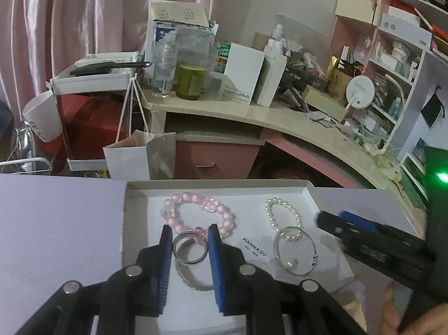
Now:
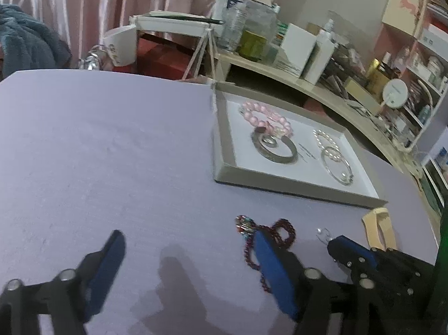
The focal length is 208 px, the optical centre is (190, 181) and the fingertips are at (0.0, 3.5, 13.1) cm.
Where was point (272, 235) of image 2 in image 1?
out of view
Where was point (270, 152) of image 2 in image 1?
[200, 281]
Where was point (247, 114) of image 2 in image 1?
[173, 216]
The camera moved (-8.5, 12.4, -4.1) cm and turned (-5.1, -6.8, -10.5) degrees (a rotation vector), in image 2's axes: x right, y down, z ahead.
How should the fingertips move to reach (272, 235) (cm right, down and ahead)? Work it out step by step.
Match in image 1: out of view, so can't triangulate
Depth by eye ≈ 17.7 cm
Right of the camera ≈ 7.6 cm
Down from the camera ≈ 5.0 cm
From the fingertips = (right, down, depth) - fingertips = (7.6, 5.0, 17.7) - (0.0, 3.5, 13.1) = (7.6, 1.5, 4.6) cm
Would closing now pinch that exact spot? no
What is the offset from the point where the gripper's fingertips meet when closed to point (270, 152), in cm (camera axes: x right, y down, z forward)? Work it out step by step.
Match in image 1: (200, 281)
Lens distortion: too large to triangulate
Depth by eye ≈ 24.2 cm
Right of the camera ≈ 9.9 cm
Down from the camera ≈ -3.6 cm
From the fingertips = (right, down, depth) - fingertips = (9.9, -3.6, 24.2) - (0.0, 3.5, 13.1) = (9.9, -7.1, 11.1) cm
Would closing now pinch that exact spot? no
